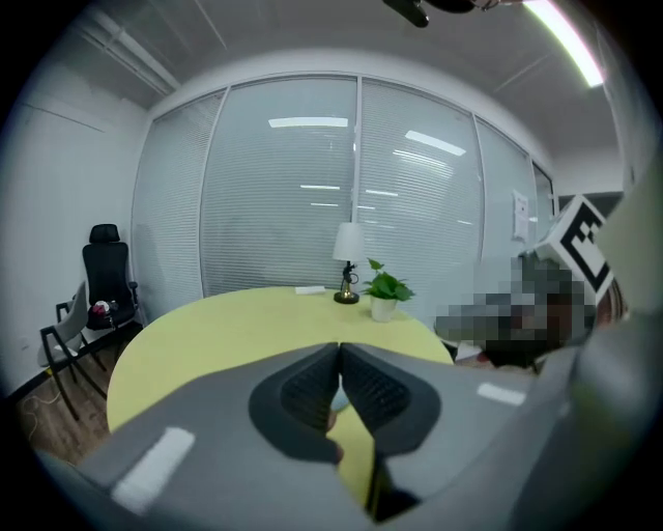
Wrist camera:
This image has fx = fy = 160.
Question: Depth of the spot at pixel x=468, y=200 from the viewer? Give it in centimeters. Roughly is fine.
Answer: 95cm.

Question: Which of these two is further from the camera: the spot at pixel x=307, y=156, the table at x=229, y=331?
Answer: The spot at pixel x=307, y=156.

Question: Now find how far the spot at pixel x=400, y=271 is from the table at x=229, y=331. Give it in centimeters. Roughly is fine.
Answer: 99cm.

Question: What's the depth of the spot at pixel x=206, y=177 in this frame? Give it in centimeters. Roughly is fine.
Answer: 85cm.

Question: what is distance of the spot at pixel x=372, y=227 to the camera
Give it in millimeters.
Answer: 958mm.

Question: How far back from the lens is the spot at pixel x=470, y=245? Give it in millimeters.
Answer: 1003mm.

